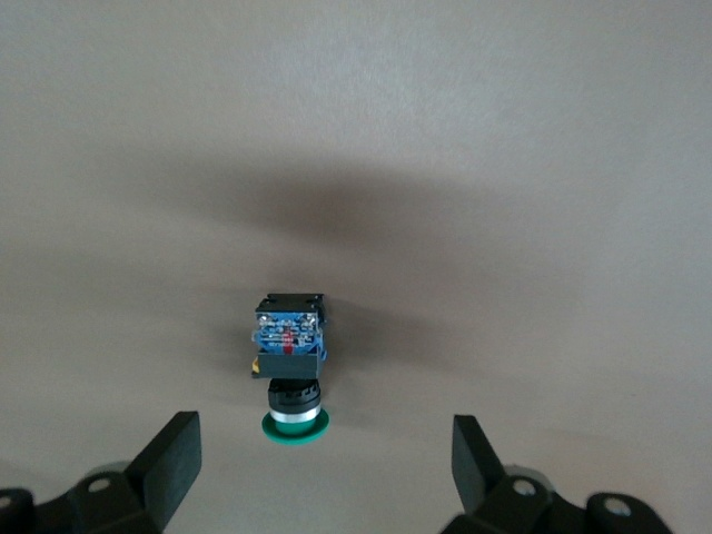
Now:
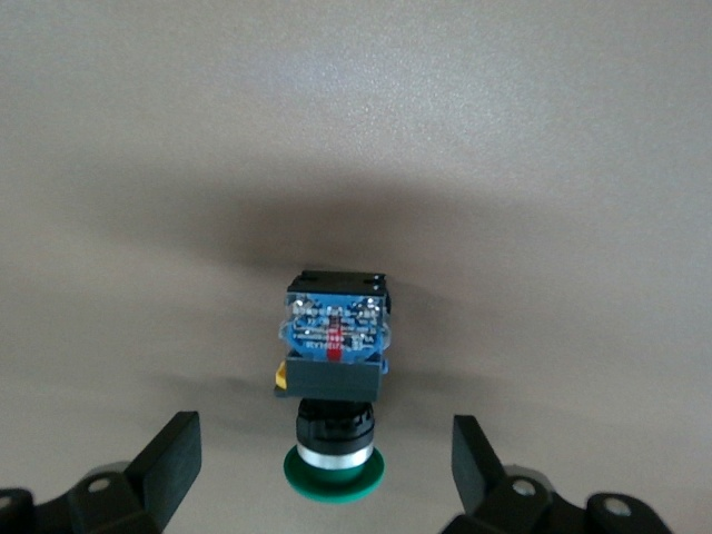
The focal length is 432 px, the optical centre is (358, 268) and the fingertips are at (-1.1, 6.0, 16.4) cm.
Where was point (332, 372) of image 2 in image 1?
[287, 361]
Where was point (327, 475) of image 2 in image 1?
[290, 427]
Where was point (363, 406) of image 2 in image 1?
[310, 381]
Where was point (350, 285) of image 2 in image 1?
[297, 305]
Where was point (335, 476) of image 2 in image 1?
[296, 427]
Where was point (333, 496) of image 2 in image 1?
[295, 440]
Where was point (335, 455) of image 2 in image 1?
[294, 414]
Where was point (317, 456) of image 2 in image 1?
[282, 415]
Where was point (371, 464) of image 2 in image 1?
[320, 418]
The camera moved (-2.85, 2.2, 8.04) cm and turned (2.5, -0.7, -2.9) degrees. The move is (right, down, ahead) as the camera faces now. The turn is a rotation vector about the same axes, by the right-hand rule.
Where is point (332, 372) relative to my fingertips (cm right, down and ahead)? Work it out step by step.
Match in image 1: (287, 361)
Lens distortion: small
Without the rotation = (287, 361) rotated by (-2.5, 0.7, 2.9) degrees = (287, 377)
Parallax in x = 287 − 332 = -45 px
Pixels from centre = 287 − 358 = -71 px
Depth = (focal length × move right − pixels from centre × move ahead) ÷ parallax = (432 × (-2.85) − (-71) × 8.04) ÷ (-45) = (-1231.2 − (-570.84)) ÷ (-45) = -660.36 ÷ (-45) = 14.7 cm
Right of the camera = (x − centre x) × depth ÷ focal length = (332 − 358) × 14.7 ÷ 432 = -0.9 cm
Down from the camera = (y − centre y) × depth ÷ focal length = (372 − 268) × 14.7 ÷ 432 = 3.5 cm
Offset = (right, down, depth) − fingertips = (-0.9, 3.5, 14.7) − (-1.1, 6.0, 16.4) = (0.2, -2.5, -1.7) cm
Between the fingers? no
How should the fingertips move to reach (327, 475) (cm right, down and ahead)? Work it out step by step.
Match in image 1: (290, 427)
Lens distortion: small
Without the rotation = (290, 427) rotated by (-2.5, 0.7, 2.9) degrees = (286, 445)
Parallax in x = 286 − 327 = -41 px
Pixels from centre = 286 − 358 = -72 px
Depth = (focal length × move right − pixels from centre × move ahead) ÷ parallax = (432 × (-2.85) − (-72) × 8.04) ÷ (-41) = (-1231.2 − (-578.88)) ÷ (-41) = -652.32 ÷ (-41) = 15.9 cm
Right of the camera = (x − centre x) × depth ÷ focal length = (327 − 358) × 15.9 ÷ 432 = -1.1 cm
Down from the camera = (y − centre y) × depth ÷ focal length = (475 − 268) × 15.9 ÷ 432 = 7.6 cm
Offset = (right, down, depth) − fingertips = (-1.1, 7.6, 15.9) − (-1.1, 6.0, 16.4) = (0.0, 1.6, -0.5) cm
Between the fingers? maybe
